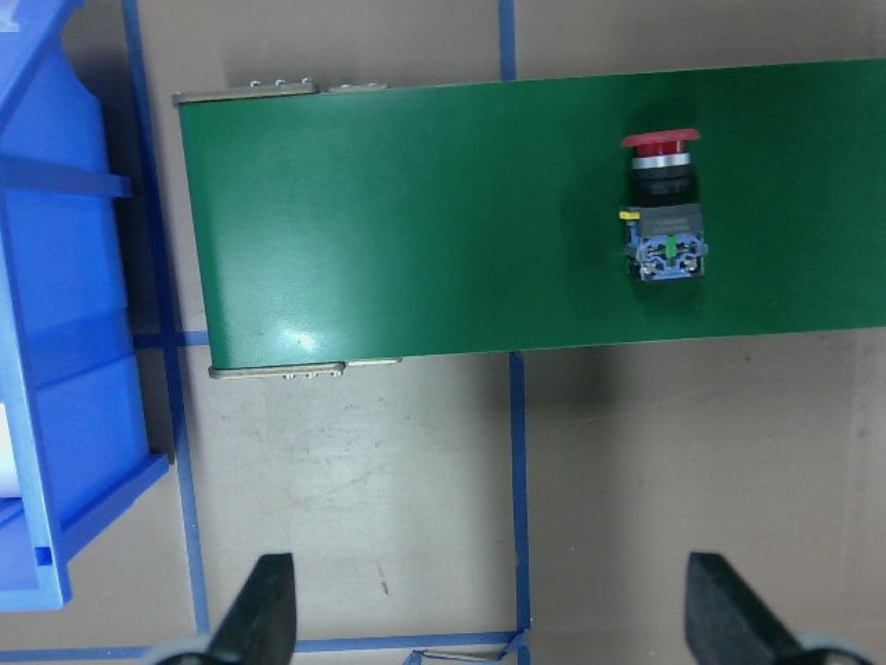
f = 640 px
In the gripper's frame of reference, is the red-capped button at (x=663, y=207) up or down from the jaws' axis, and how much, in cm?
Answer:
The gripper should go 10.5 centimeters up.
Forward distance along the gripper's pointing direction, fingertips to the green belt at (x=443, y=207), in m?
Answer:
0.215 meters.
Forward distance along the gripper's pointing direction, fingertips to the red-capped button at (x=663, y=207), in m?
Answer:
0.201 meters.
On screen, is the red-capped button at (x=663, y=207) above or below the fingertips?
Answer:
The red-capped button at (x=663, y=207) appears above the fingertips in the photo.
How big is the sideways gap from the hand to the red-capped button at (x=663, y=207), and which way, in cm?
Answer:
It's 10.3 centimeters right.
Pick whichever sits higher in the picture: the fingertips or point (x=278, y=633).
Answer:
The fingertips are higher in the picture.
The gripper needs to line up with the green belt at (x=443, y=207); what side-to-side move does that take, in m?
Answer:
About 0.016 meters left.
